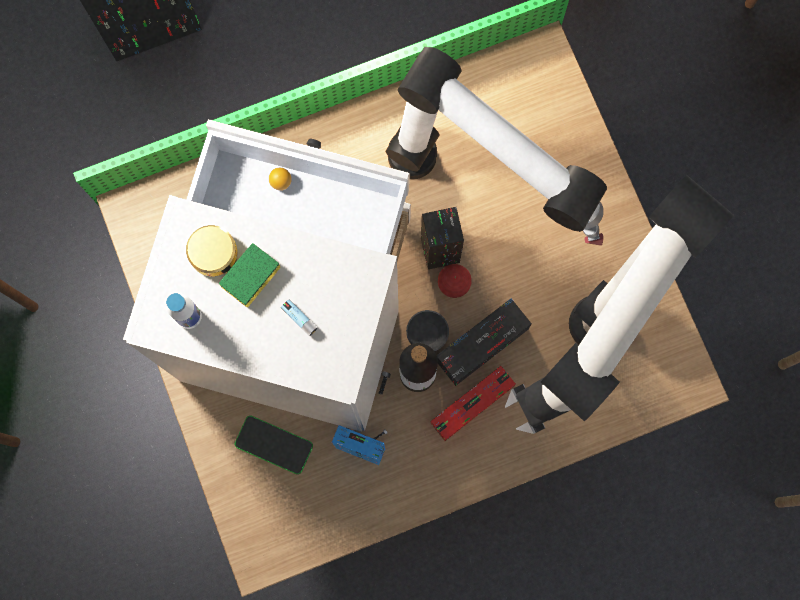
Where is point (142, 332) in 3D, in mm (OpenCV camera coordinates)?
(-442, 56, 2197)

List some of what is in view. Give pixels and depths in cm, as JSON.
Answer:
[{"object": "can", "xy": [211, 250], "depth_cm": 218.8}]

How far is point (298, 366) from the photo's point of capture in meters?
2.185

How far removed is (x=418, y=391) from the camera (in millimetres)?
2695

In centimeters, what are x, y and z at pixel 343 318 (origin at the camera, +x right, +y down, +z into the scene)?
(-9.7, 3.2, 220.0)

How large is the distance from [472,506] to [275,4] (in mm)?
1564

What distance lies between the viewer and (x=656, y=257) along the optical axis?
204.5cm

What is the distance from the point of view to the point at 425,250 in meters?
2.693

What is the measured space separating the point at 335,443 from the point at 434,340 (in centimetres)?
34.6

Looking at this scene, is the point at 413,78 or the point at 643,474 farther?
the point at 643,474

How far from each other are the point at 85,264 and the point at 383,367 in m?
1.270

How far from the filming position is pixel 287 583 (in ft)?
11.338

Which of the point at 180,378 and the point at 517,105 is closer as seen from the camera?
the point at 180,378

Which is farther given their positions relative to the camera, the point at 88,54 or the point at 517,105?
the point at 88,54

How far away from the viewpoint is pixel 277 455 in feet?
8.777

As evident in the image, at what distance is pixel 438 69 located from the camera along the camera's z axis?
7.423 feet

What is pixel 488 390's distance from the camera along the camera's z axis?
2.667 meters

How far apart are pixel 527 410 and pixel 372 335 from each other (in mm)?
326
